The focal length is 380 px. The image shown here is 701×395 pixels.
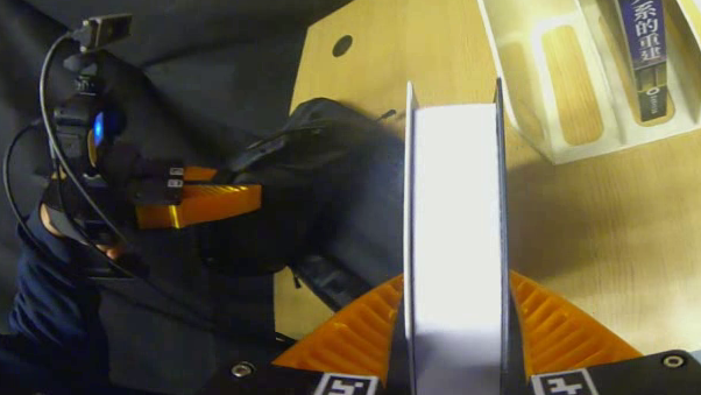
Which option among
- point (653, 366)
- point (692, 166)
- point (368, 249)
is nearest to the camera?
point (653, 366)

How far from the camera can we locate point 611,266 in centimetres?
29.1

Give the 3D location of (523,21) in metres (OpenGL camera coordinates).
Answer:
(0.208, 0.246, -0.381)

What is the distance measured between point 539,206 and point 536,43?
240 mm

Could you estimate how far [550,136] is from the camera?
362 mm

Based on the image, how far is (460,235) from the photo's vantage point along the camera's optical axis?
0.123 meters

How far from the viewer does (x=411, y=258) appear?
12.7 centimetres

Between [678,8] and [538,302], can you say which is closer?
[538,302]

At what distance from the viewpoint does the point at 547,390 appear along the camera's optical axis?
65 mm

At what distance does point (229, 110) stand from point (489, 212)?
110.9 centimetres

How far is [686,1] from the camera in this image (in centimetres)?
24.3

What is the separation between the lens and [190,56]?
0.929m

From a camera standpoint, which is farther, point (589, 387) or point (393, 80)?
point (393, 80)

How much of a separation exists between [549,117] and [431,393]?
1.207 ft

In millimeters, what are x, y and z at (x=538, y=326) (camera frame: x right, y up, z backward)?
(54, -48, -99)

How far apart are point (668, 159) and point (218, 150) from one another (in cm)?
99.4

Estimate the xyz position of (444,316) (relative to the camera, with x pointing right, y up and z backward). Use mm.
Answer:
(29, -47, -119)

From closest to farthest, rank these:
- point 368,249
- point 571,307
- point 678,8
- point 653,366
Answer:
point 653,366
point 571,307
point 678,8
point 368,249

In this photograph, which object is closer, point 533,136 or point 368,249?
point 533,136

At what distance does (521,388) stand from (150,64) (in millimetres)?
1190

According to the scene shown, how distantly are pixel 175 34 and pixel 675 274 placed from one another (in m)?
1.113

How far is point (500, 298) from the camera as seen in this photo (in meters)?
0.115

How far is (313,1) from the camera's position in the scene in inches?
28.75
